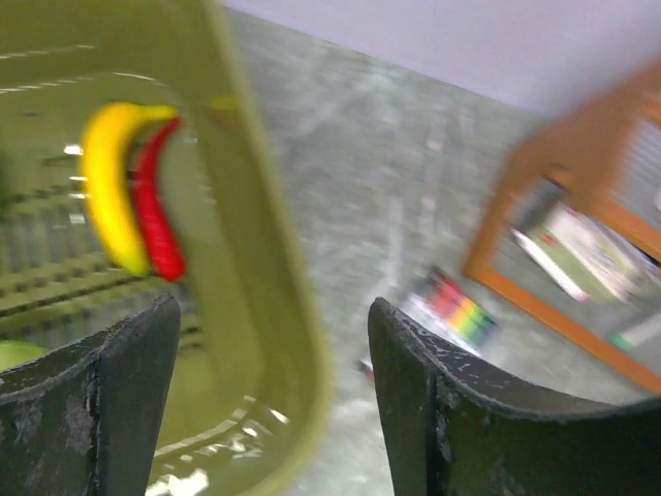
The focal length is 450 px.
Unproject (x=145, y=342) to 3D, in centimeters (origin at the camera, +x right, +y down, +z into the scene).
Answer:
(-4.7, 2.4, 10.9)

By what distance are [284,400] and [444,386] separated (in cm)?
27.2

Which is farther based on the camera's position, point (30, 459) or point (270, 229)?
point (270, 229)

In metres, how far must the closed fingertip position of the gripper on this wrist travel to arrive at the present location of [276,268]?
0.16

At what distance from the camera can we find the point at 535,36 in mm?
487

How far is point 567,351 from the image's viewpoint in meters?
0.53

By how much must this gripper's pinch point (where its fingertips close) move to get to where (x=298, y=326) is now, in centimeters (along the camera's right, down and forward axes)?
(-0.2, 3.3, 14.5)

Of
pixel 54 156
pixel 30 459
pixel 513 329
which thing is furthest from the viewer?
pixel 513 329

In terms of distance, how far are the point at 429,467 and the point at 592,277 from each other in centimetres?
49.5

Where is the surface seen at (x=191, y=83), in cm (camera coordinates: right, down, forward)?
(-12.4, -14.7, 38.8)

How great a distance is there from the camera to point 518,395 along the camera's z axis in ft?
0.24

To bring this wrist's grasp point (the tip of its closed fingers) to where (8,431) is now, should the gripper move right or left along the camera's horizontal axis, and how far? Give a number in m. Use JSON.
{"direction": "left", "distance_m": 0.024}

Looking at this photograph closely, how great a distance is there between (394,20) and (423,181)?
178 millimetres

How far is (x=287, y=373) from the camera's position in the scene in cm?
33.4

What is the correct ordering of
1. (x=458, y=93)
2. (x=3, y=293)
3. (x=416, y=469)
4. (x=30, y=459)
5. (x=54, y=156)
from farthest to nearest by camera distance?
1. (x=458, y=93)
2. (x=54, y=156)
3. (x=3, y=293)
4. (x=416, y=469)
5. (x=30, y=459)

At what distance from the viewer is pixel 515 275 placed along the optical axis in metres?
0.53

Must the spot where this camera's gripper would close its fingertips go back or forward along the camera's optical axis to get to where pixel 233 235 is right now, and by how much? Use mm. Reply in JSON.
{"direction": "forward", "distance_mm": 246}

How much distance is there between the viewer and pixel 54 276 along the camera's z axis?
1.190 ft

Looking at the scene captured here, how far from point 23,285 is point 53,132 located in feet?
0.46

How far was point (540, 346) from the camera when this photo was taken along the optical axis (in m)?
0.52

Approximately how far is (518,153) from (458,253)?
0.14 meters

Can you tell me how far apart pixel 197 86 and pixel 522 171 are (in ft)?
1.16

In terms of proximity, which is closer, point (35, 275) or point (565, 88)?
point (35, 275)

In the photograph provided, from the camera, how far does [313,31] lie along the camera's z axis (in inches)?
20.34

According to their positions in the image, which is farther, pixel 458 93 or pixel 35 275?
pixel 458 93

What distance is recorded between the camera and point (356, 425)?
0.44 metres

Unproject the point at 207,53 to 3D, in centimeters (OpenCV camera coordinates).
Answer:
(-9.3, -14.6, 32.7)
